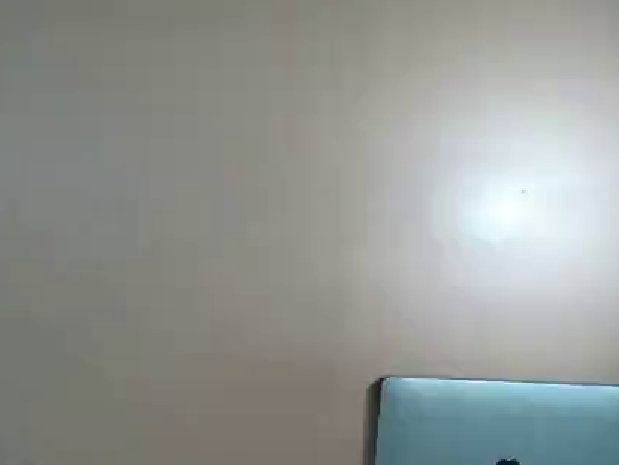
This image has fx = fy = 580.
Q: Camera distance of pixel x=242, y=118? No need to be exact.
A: The depth is 25 inches.
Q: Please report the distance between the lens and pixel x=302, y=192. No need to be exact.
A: Depth: 25 inches.
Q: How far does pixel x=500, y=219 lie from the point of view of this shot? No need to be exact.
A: Somewhere near 26 inches.
